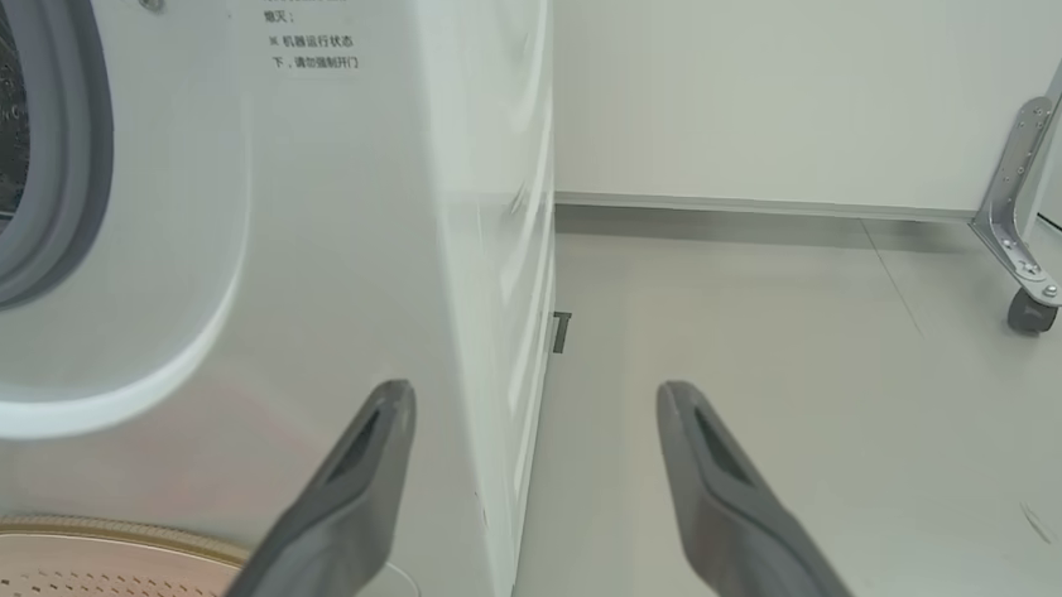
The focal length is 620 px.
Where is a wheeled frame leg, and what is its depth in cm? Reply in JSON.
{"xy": [1042, 297], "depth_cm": 66.6}
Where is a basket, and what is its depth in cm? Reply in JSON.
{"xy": [25, 585], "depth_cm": 40.6}
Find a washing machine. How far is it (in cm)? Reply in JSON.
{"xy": [126, 130], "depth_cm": 22.9}
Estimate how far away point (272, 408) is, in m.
0.295
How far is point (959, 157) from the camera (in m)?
0.733
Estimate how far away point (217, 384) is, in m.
0.287
